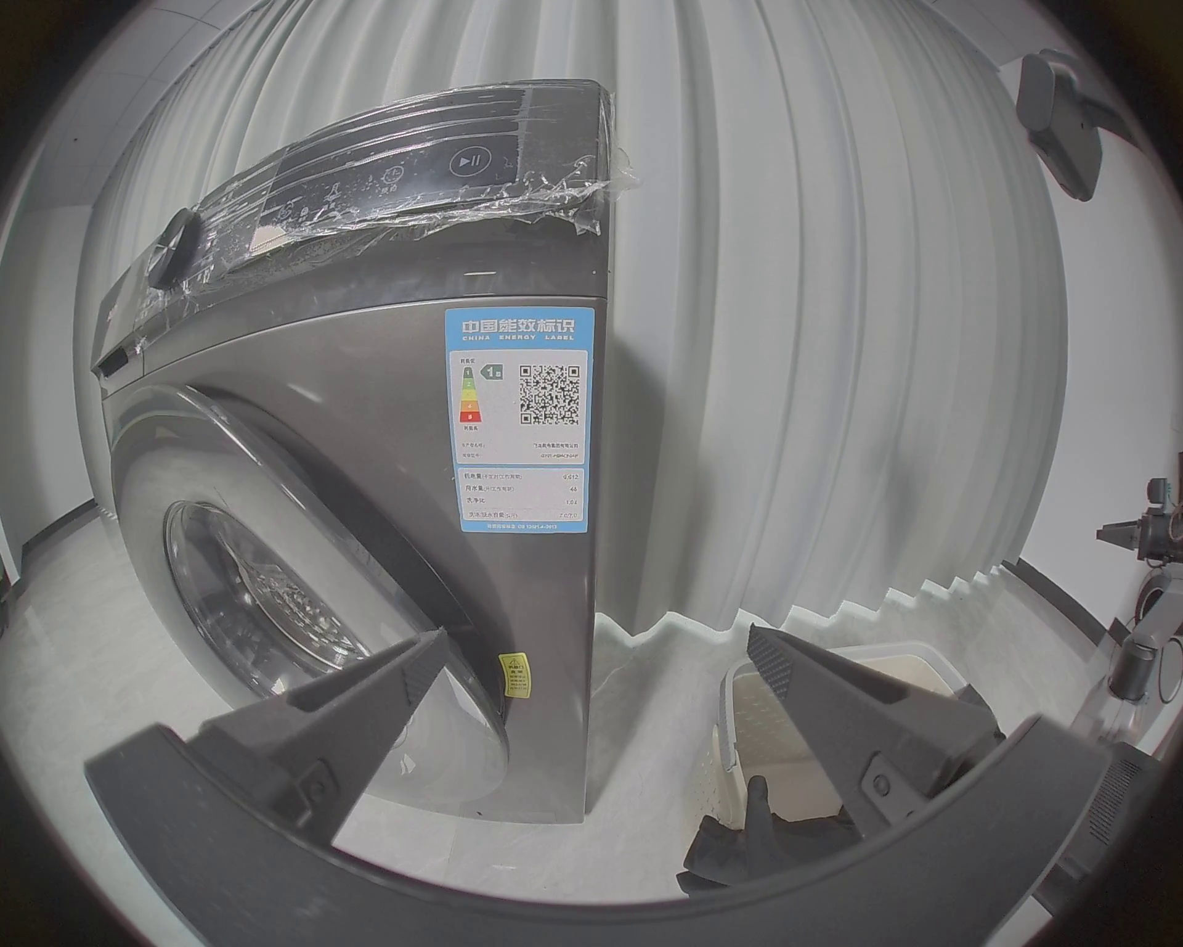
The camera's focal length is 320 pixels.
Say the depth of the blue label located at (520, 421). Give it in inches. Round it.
Roughly 6 inches from the viewpoint.

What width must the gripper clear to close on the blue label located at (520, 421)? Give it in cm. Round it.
7 centimeters wide.

